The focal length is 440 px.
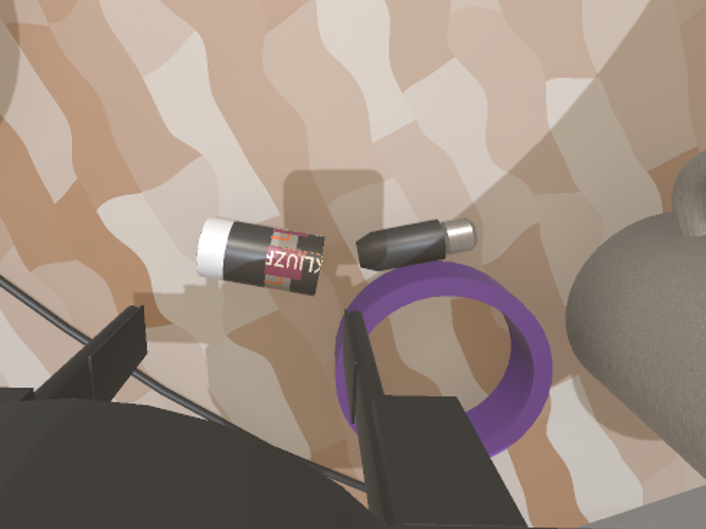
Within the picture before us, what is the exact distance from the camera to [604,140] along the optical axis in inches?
7.55

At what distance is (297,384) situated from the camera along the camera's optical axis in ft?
0.715

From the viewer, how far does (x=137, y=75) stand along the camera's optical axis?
0.172 metres

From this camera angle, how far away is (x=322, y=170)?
0.618 ft

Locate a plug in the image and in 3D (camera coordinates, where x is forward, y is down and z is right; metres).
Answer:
(415,244), at (0.182, -0.008, 0.025)

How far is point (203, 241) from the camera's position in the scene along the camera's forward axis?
0.555 feet

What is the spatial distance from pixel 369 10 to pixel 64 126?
13.8 centimetres

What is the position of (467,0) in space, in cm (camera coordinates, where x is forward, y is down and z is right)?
(17.3, -10.3, 4.4)

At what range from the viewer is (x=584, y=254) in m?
0.206

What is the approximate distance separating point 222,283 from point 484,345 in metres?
0.128

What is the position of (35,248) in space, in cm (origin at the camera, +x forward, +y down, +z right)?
(19.1, -0.7, -14.8)

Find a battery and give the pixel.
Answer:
(260, 255)

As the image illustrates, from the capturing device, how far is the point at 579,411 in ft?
0.754

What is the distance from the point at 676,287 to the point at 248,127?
0.169 m

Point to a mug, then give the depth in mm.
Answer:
[690, 329], 149 mm

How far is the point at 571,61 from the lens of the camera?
18.2cm
